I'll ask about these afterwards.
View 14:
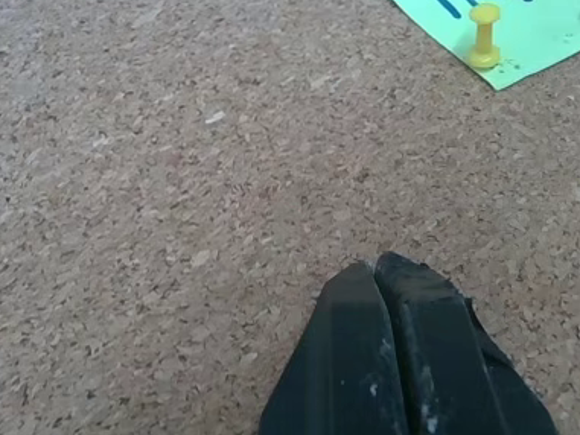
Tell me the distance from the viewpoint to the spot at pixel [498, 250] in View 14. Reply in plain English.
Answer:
It's 11.0 centimetres away.
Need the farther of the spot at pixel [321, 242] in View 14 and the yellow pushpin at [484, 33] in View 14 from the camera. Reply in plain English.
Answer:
The yellow pushpin at [484, 33] in View 14 is further away.
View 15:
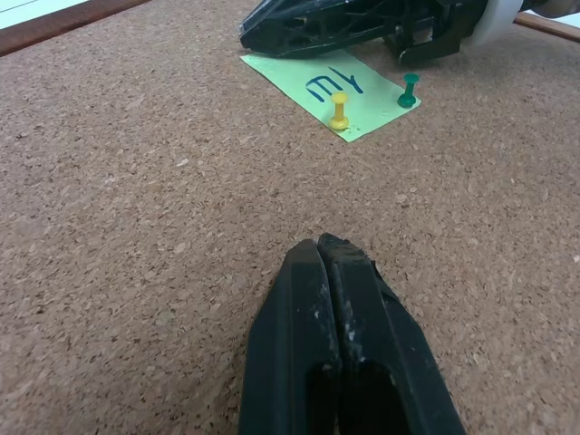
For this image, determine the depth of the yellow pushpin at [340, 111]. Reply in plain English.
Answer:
I'd estimate 14.0 centimetres.
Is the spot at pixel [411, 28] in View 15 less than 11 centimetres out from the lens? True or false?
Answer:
false
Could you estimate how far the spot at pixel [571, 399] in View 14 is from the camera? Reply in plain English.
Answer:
It's 9.2 centimetres away.
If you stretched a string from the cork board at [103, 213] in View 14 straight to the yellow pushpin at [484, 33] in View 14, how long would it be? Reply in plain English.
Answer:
Best guess: 9.3 centimetres.
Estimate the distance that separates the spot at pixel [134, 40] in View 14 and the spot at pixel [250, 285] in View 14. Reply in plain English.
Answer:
Straight line: 7.6 centimetres.
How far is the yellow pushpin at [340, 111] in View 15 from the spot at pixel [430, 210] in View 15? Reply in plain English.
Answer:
I get 5.2 centimetres.
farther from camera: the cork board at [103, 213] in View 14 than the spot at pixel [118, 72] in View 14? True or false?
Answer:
false
